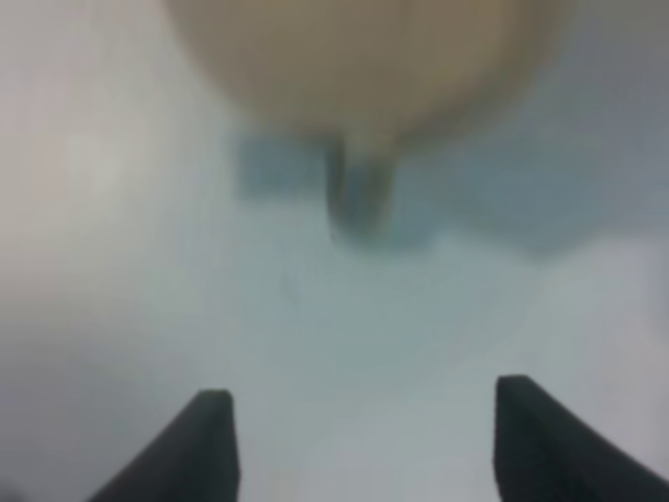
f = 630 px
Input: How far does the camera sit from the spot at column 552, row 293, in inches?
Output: 9.2 inches.
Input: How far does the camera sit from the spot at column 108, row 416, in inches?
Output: 9.9 inches.
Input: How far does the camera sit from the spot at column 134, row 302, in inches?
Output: 9.2 inches.
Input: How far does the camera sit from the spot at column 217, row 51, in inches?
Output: 8.1 inches.
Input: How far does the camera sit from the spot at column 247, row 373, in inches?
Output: 9.6 inches.
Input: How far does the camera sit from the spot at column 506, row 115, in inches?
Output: 8.4 inches.
